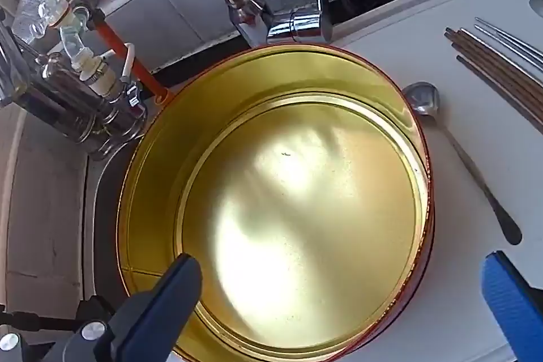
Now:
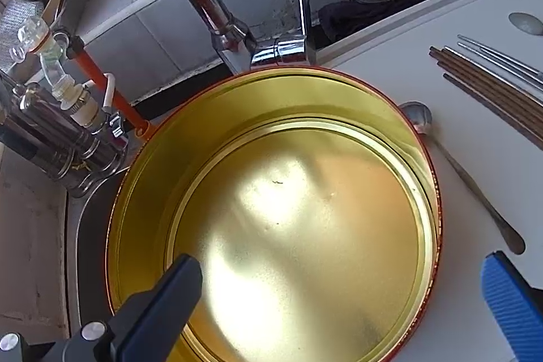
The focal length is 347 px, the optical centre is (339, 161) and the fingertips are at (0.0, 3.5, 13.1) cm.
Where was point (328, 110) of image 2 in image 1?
[339, 86]
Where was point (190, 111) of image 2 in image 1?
[201, 85]
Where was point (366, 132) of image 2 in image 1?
[374, 109]
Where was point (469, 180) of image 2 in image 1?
[471, 166]
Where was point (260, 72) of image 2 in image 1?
[272, 47]
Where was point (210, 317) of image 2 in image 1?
[216, 280]
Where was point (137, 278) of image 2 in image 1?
[148, 240]
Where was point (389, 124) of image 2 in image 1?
[395, 103]
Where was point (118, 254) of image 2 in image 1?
[130, 217]
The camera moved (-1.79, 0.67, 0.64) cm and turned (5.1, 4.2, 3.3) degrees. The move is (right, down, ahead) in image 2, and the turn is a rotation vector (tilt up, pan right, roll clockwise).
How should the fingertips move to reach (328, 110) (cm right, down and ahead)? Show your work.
Same point in image 1: (339, 86)
Lens distortion: small
With the camera's turn undone = (339, 86) rotated by (-5.1, -4.2, -3.3) degrees = (310, 118)
Shift in x = 310 - 328 = -18 px
Pixels from centre = 310 - 339 = -29 px
Depth = (focal length * move right - pixels from centre * move ahead) / shift = (347 * (-1.79) - (-29) * 0.64) / (-18) = (-621.13 - (-18.56)) / (-18) = -602.57 / (-18) = 33.5 cm
Right of the camera = (x - centre x) * depth / focal length = (328 - 339) * 33.5 / 347 = -1.1 cm
Down from the camera = (y - centre y) * depth / focal length = (110 - 161) * 33.5 / 347 = -4.9 cm
From the fingertips = (right, down, depth) - fingertips = (-1.1, -4.9, 33.5) - (0.0, 3.5, 13.1) = (-1.1, -8.4, 20.4) cm
Between the fingers? no
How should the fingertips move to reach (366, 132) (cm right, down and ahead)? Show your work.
Same point in image 1: (374, 109)
Lens distortion: small
With the camera's turn undone = (374, 109) rotated by (-5.1, -4.2, -3.3) degrees = (346, 139)
Shift in x = 346 - 366 = -20 px
Pixels from centre = 346 - 339 = 7 px
Depth = (focal length * move right - pixels from centre * move ahead) / shift = (347 * (-1.79) - 7 * 0.64) / (-20) = (-621.13 - 4.48) / (-20) = -625.61 / (-20) = 31.3 cm
Right of the camera = (x - centre x) * depth / focal length = (366 - 339) * 31.3 / 347 = 2.4 cm
Down from the camera = (y - centre y) * depth / focal length = (132 - 161) * 31.3 / 347 = -2.6 cm
From the fingertips = (right, down, depth) - fingertips = (2.4, -2.6, 31.3) - (0.0, 3.5, 13.1) = (2.4, -6.1, 18.2) cm
Between the fingers? no
